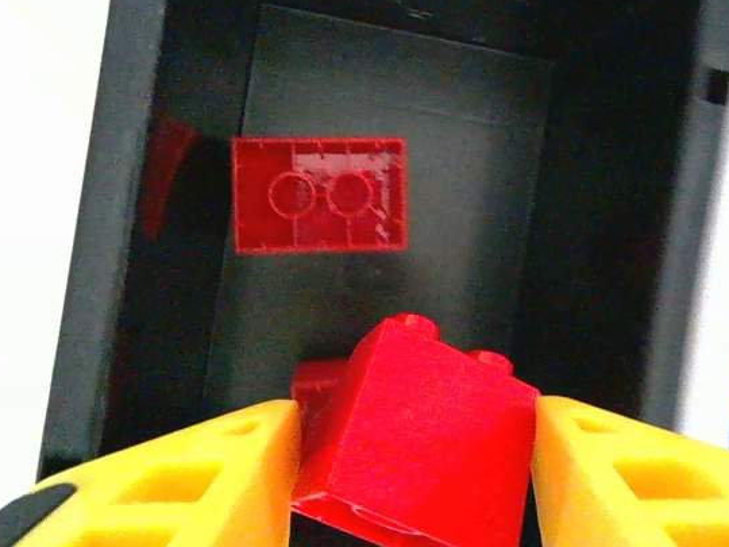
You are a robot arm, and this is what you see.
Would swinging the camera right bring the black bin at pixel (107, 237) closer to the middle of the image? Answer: No.
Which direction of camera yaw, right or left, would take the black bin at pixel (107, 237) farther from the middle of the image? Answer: Right.
